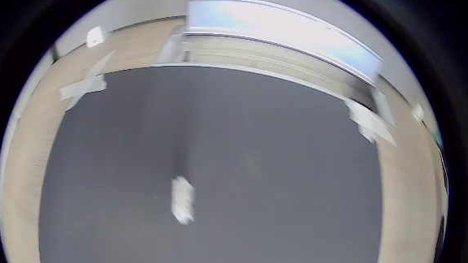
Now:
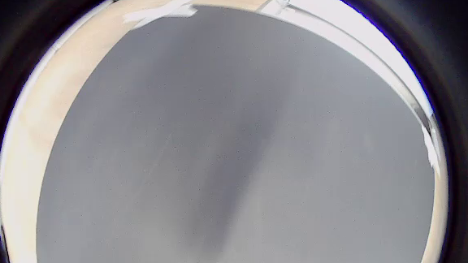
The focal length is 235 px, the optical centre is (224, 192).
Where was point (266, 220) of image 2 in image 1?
[169, 250]
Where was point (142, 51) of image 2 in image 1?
[75, 140]
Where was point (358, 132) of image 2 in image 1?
[237, 160]
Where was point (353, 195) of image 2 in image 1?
[237, 215]
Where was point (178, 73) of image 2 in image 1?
[98, 158]
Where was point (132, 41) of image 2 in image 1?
[67, 129]
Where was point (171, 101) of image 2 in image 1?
[98, 182]
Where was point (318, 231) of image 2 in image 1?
[210, 250]
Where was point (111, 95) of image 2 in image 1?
[64, 181]
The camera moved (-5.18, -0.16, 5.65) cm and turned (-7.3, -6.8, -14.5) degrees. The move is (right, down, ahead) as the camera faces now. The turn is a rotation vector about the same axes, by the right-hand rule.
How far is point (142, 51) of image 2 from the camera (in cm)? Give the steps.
Same point in image 1: (75, 140)
Lens distortion: too large to triangulate
Depth: about 13.6 cm
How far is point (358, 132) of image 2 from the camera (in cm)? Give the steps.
Same point in image 1: (237, 160)
Lens distortion: too large to triangulate
Depth: about 12.5 cm
